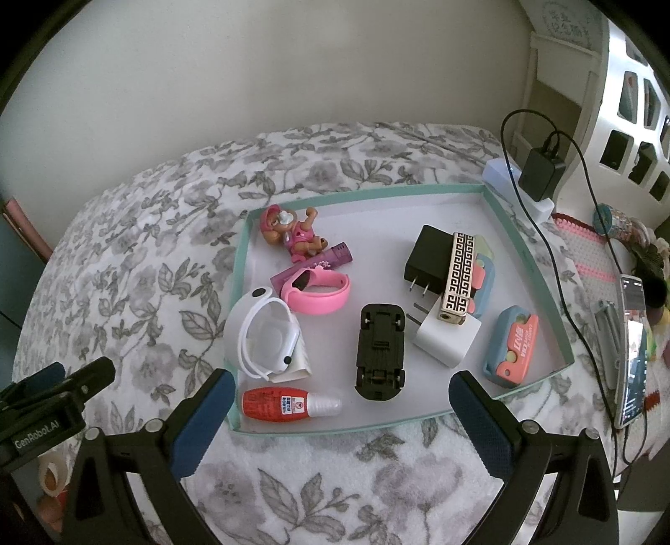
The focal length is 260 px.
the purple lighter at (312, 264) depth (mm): 238
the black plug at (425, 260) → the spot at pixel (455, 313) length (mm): 62
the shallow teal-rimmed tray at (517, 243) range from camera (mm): 226
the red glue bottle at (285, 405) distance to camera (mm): 174
